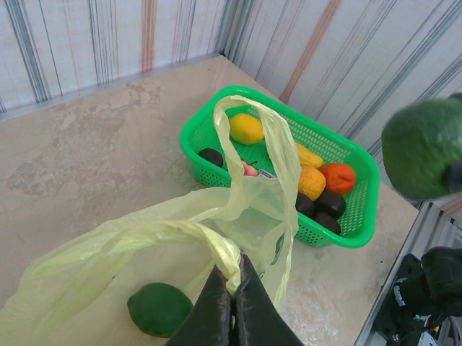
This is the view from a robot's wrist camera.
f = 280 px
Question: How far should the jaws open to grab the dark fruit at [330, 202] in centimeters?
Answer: 5.5

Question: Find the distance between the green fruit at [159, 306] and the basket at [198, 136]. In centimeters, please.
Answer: 31.0

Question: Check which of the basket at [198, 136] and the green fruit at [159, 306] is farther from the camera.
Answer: basket

